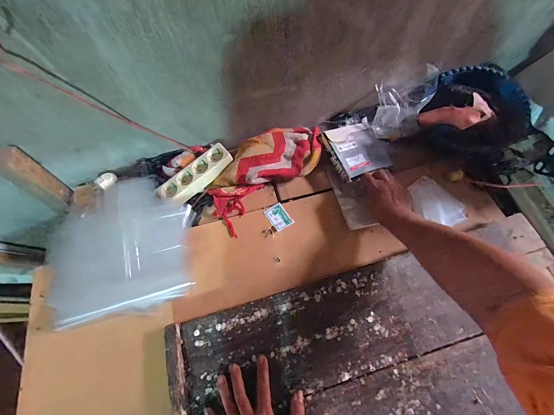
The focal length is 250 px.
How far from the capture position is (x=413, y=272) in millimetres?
495

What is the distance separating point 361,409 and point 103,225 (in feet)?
1.97

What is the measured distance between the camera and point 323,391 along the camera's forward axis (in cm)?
42.4

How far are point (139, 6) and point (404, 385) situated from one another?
702 millimetres

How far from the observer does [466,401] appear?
409 mm

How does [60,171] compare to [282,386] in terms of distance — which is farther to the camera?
[60,171]

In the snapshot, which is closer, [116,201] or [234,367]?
[234,367]

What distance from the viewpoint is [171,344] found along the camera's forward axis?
1.464ft

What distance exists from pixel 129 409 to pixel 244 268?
0.30 meters

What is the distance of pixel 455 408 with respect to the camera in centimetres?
40.5

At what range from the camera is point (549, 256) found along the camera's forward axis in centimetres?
48.0

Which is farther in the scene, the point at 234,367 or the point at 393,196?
the point at 393,196

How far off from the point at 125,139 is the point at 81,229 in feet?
0.72

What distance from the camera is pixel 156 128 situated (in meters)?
0.56

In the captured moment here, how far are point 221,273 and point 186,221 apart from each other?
143 millimetres

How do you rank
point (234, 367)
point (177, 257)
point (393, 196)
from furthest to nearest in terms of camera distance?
point (177, 257)
point (393, 196)
point (234, 367)

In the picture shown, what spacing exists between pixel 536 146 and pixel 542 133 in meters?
0.04

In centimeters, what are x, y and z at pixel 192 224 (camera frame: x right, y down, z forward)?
(-19.3, 3.9, 57.8)

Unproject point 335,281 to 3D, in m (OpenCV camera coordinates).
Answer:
(0.114, 0.146, 0.496)

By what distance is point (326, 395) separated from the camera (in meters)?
0.42

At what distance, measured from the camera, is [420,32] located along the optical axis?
0.49 meters

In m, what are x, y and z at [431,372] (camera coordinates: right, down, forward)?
(0.262, 0.279, 0.429)

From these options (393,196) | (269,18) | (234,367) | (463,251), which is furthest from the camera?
(393,196)
